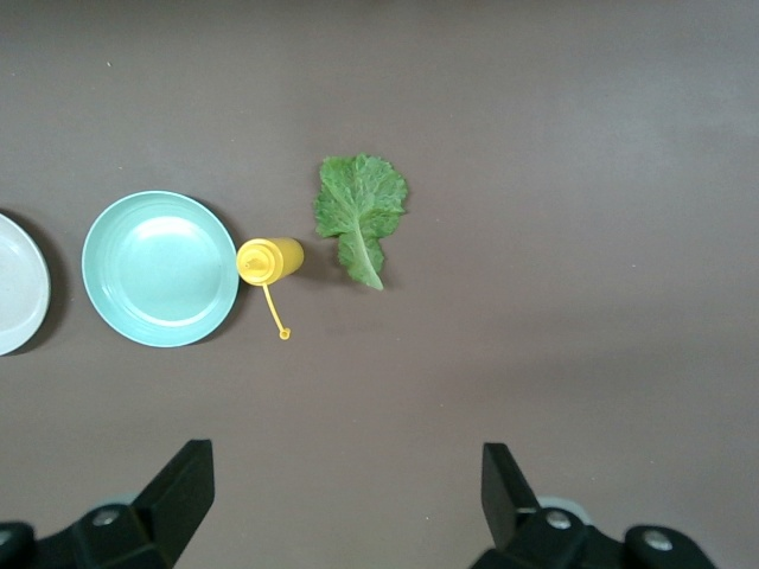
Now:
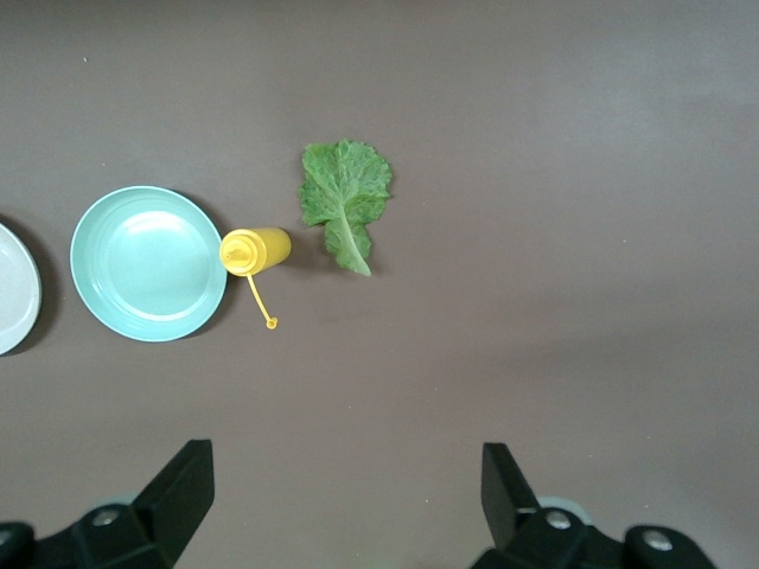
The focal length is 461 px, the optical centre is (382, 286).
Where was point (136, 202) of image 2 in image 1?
[152, 206]
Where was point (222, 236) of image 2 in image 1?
[237, 244]
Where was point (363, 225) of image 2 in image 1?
[376, 239]
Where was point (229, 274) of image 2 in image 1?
[243, 282]
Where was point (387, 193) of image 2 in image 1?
[402, 209]
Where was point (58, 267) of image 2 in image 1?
[69, 268]
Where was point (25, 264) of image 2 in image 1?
[35, 264]
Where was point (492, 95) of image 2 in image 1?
[509, 117]
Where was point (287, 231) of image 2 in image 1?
[300, 242]
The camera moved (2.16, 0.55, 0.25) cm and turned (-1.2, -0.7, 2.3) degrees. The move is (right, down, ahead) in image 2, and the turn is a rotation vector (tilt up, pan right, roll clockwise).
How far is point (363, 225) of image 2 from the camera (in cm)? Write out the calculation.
Match in image 1: (376, 239)
Lens distortion: small
Without the rotation = (376, 239) rotated by (1.2, 0.7, -2.3) degrees = (380, 229)
Shift in x = 380 - 363 = 17 px
Pixels from centre = 380 - 382 = -2 px
Depth = (focal length * move right - pixels from centre * move ahead) / shift = (461 * 2.16 - (-2) * 0.25) / 17 = (995.76 - (-0.5)) / 17 = 996.26 / 17 = 58.6 cm
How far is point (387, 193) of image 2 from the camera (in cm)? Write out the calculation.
Match in image 1: (402, 209)
Lens distortion: small
Without the rotation = (402, 209) rotated by (1.2, 0.7, -2.3) degrees = (404, 198)
Shift in x = 404 - 387 = 17 px
Pixels from centre = 404 - 382 = 22 px
Depth = (focal length * move right - pixels from centre * move ahead) / shift = (461 * 2.16 - 22 * 0.25) / 17 = (995.76 - 5.5) / 17 = 990.26 / 17 = 58.3 cm
